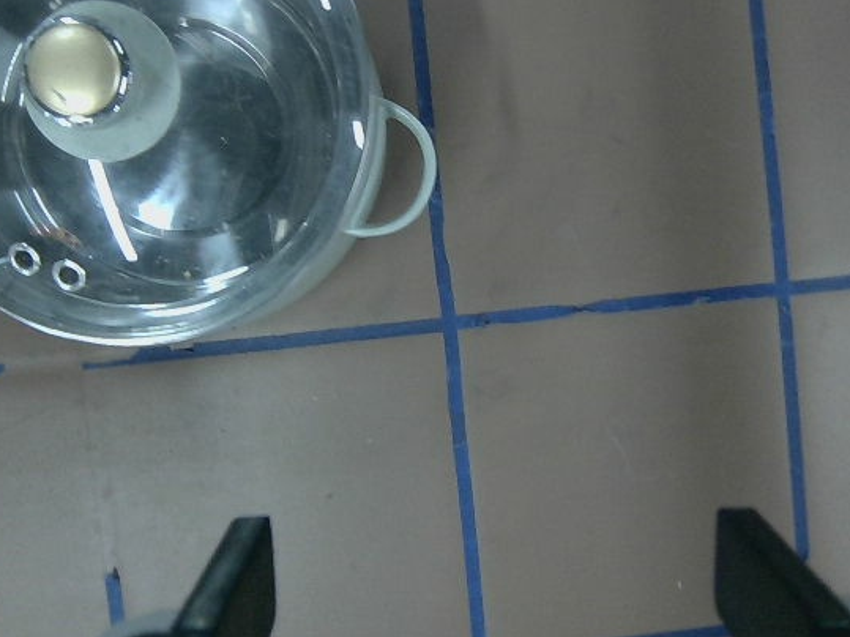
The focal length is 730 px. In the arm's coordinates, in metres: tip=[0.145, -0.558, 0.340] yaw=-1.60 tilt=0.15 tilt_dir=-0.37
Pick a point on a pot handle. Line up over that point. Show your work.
Pot handle: pixel (395, 112)
Where the gripper would land: (431, 363)
Gap right in the picture: about -0.020 m
Gap up in the picture: about 0.141 m
Picture right, in the arm's axes = (cos(yaw), sin(yaw)) = (cos(-1.60), sin(-1.60)) = (-0.029, -1.000)
Picture up, in the arm's axes = (-sin(yaw), cos(yaw)) = (1.000, -0.029)
Move = gap right * picture right + gap up * picture up = -0.020 * (-0.029, -1.000) + 0.141 * (1.000, -0.029) = (0.142, 0.016) m
Goal = tip + move = (0.145, -0.558) + (0.142, 0.016) = (0.287, -0.542) m
Length of the move = sqrt(0.142^2 + 0.016^2) = 0.143 m
Already lined up (within 0.02 m)? 0.143 >= 0.02, so no
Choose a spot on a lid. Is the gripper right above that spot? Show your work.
Lid: pixel (153, 85)
Where the gripper would land: (431, 363)
Gap right in the picture: about -0.121 m
Gap up in the picture: about 0.141 m
Picture right, in the arm's axes = (cos(yaw), sin(yaw)) = (cos(-1.60), sin(-1.60)) = (-0.029, -1.000)
Picture up, in the arm's axes = (-sin(yaw), cos(yaw)) = (1.000, -0.029)
Move = gap right * picture right + gap up * picture up = -0.121 * (-0.029, -1.000) + 0.141 * (1.000, -0.029) = (0.145, 0.117) m
Goal = tip + move = (0.145, -0.558) + (0.145, 0.117) = (0.290, -0.441) m
Length of the move = sqrt(0.145^2 + 0.117^2) = 0.186 m
Lined up (within 0.02 m)? 0.186 >= 0.02, so no
